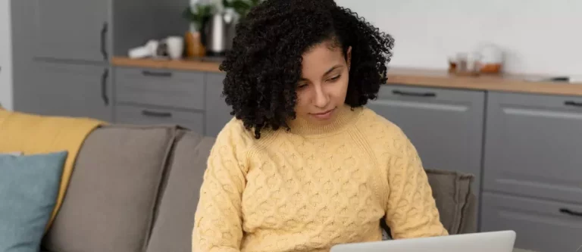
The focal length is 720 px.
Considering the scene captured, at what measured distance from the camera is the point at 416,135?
3.21 meters

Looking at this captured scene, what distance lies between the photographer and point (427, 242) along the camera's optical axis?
112 cm

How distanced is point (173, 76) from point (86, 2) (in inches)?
26.9

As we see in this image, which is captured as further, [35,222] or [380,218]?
[35,222]

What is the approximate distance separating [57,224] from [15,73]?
2.58m

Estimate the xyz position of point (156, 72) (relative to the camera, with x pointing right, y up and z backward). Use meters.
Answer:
(-0.72, 0.29, -3.84)

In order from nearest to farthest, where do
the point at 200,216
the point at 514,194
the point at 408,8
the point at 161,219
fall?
the point at 200,216
the point at 161,219
the point at 514,194
the point at 408,8

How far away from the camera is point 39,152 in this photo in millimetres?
2150

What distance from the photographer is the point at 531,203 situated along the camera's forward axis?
3008 millimetres

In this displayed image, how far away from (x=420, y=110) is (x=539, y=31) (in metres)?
0.71

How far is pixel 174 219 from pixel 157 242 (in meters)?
0.08

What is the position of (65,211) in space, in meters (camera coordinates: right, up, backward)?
(-0.65, -0.25, -2.06)

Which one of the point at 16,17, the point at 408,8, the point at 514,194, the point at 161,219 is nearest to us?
the point at 161,219

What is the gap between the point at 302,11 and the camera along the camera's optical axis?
147 centimetres

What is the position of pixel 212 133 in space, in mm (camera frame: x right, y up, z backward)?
(-406, -39, -3705)

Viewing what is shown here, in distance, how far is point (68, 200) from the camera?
207cm

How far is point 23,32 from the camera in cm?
428

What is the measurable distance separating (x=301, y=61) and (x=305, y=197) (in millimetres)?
285

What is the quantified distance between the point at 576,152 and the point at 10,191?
212 cm

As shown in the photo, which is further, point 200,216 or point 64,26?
point 64,26

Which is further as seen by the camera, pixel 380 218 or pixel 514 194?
pixel 514 194

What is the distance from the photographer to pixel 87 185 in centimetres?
205

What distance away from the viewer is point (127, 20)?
13.0ft
